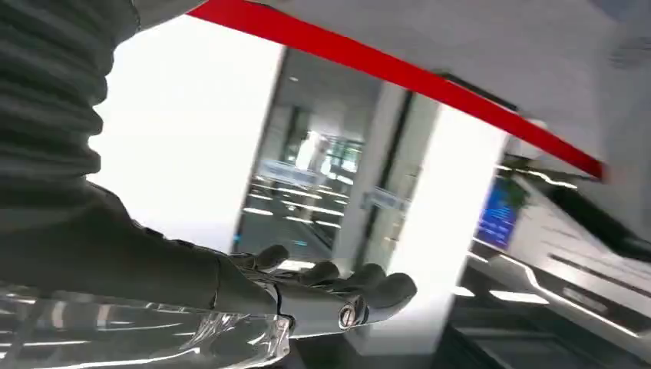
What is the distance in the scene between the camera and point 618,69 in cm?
89.6

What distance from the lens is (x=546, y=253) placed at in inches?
273.84

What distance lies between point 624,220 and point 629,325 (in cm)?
681.1

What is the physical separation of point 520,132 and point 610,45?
17.32 inches

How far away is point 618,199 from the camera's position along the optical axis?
2.762ft

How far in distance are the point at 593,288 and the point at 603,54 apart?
7.007 metres

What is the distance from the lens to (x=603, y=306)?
5900 mm

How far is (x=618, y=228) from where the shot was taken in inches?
31.88

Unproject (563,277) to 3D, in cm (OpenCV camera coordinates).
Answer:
(476.0, 180.2, 657.9)

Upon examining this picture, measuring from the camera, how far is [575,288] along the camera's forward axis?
6356mm

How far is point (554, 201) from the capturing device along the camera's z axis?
870 millimetres

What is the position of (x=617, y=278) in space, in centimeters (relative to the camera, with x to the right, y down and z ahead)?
(516.2, 162.1, 582.0)

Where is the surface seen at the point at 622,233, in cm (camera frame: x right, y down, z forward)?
(71.9, 11.2, 79.8)

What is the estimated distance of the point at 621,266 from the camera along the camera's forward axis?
581.8cm

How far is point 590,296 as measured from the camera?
6098mm
